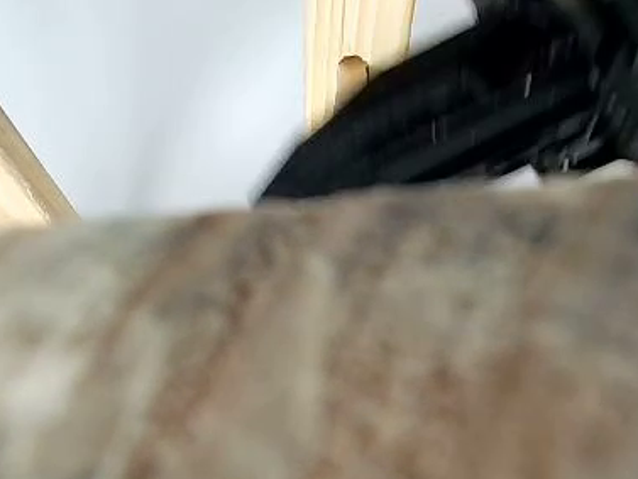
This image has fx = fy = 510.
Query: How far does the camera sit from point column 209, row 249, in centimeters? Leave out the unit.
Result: 5.2
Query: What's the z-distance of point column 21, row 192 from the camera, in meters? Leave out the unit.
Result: 0.181
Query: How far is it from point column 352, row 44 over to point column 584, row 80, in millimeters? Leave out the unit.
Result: 53
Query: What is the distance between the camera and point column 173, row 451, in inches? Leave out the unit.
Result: 1.7
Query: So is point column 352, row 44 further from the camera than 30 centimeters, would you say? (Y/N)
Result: N
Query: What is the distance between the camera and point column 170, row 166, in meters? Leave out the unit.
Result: 0.336
